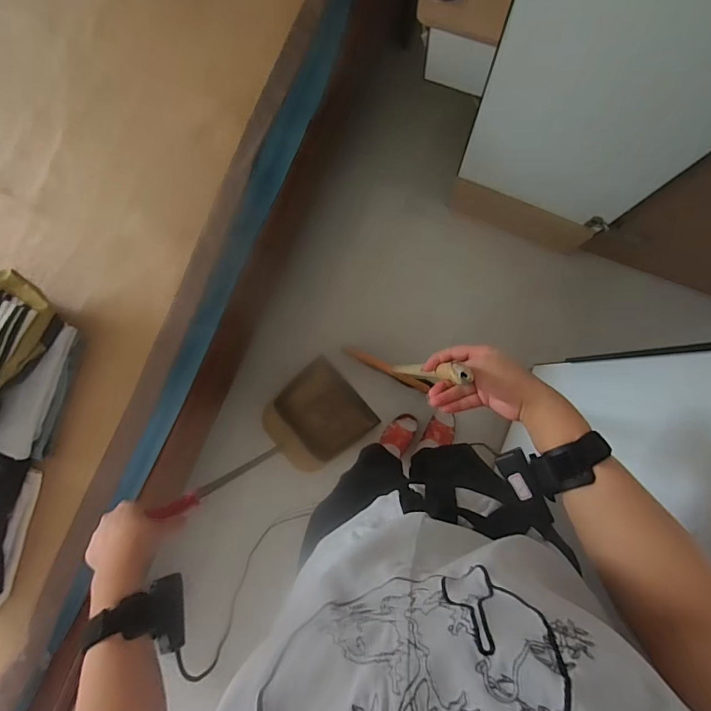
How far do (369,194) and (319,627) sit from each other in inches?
62.38

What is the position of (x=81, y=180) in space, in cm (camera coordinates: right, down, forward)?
(-60.3, -38.7, 90.8)

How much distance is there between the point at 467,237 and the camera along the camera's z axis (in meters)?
1.470

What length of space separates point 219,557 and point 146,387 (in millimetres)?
502

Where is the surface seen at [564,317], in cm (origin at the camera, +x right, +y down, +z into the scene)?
(65.0, -12.3, 130.1)

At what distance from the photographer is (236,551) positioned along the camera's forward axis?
1.098m

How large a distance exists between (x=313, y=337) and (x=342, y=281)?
0.250m

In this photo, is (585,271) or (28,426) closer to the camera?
(28,426)

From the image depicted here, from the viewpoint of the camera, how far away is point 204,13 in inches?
35.35

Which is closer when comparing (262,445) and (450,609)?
(450,609)

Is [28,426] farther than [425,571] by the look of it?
Yes

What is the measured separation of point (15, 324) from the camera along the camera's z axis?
768 mm

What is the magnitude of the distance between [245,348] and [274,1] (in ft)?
2.623

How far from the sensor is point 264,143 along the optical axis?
0.880 meters

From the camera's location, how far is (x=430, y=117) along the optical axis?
56.72 inches

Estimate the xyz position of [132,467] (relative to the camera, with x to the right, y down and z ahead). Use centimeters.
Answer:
(-45.5, 22.7, 87.8)

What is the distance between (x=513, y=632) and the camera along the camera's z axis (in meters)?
0.207

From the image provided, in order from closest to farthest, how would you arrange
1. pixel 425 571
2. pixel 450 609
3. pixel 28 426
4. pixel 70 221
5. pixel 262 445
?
pixel 450 609 < pixel 425 571 < pixel 28 426 < pixel 70 221 < pixel 262 445

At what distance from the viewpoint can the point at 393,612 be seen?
24.1 centimetres

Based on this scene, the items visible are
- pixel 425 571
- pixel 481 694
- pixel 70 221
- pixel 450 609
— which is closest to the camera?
pixel 481 694

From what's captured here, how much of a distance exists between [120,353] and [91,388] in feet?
0.305

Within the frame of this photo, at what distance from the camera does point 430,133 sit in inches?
58.22

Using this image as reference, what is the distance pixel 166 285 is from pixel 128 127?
0.368 metres
